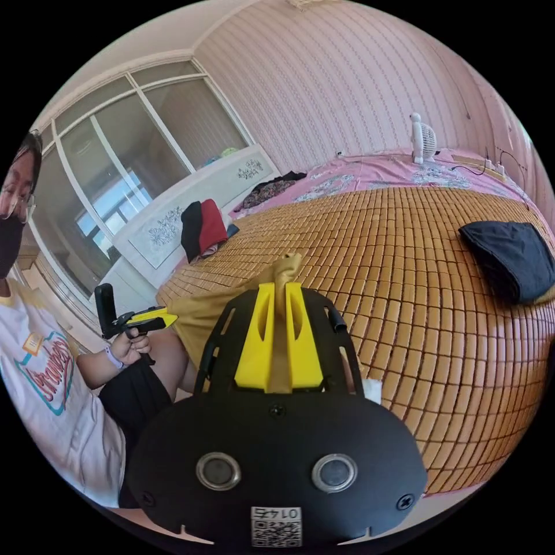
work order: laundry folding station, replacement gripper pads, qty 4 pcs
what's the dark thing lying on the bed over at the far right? a folded dark piece of fabric
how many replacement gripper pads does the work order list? the work order lists 4 pcs of replacement gripper pads.
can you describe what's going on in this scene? a person in a white printed t-shirt and a dark face mask sits beside a bed, holding a black and yellow gripper tool. another gripper with yellow jaws is in the foreground, and a tan cloth is stretched out near them. the bed has a tiled brown mat with some clothes on it, and the wall behind has striped pink wallpaper.
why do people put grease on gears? grease cuts down friction and wear so the gears run smoothly and last longer.
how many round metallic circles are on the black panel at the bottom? two
Depth estimate for the woven bamboo mat seen at (404, 277), please. I'd say 24.6 cm.
